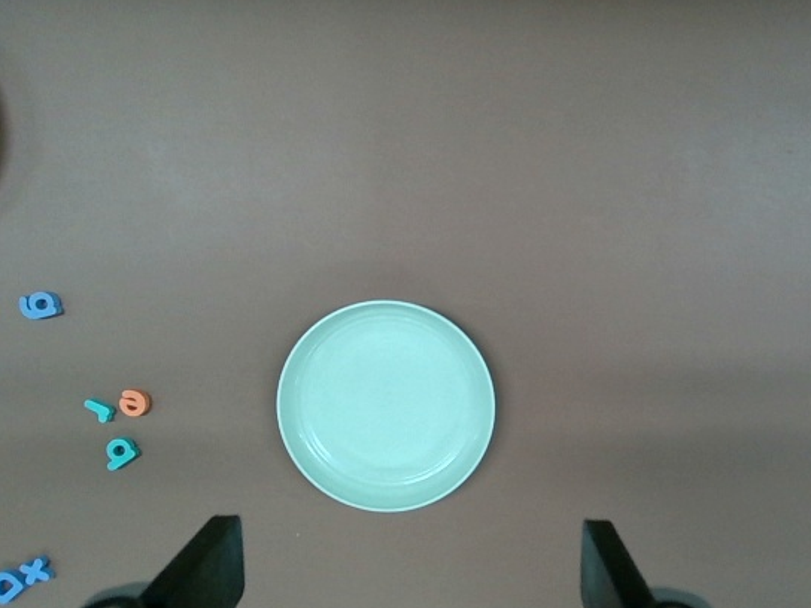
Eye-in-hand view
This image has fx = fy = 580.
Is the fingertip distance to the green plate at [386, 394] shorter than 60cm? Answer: yep
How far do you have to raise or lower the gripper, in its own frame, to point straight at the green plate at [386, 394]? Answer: 5.2cm down
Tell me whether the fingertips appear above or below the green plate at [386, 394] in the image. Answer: below
